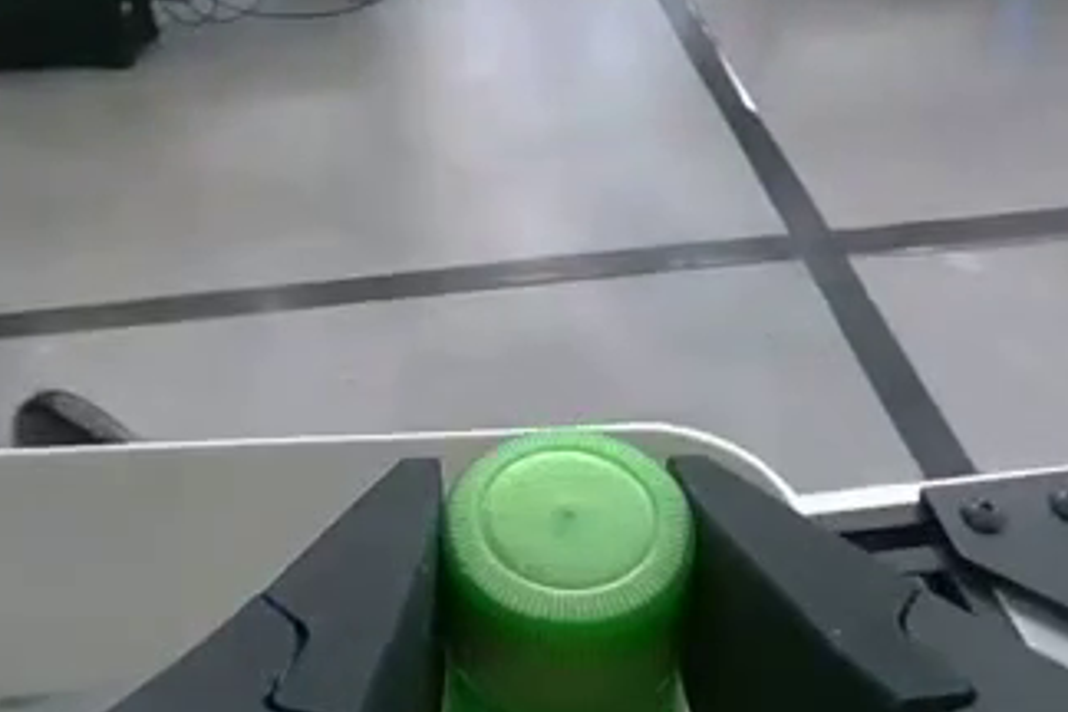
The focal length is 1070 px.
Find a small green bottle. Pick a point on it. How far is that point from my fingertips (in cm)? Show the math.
Where the fingertips would meet: pixel (570, 496), depth: about 10.9 cm
Small green bottle: pixel (565, 512), depth: about 9.1 cm
Ahead = object depth - fingertip depth = 9.1 - 10.9 = -1.8 cm
Right of the fingertips: about -0.2 cm
Down from the fingertips: about -0.2 cm
Total distance = sqrt(ahead^2 + right^2 + down^2) = sqrt((-1.8)^2 + (-0.2)^2 + (-0.2)^2) = 1.8 cm
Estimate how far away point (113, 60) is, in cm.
260.0
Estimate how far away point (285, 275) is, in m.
1.88
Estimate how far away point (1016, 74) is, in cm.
236.6
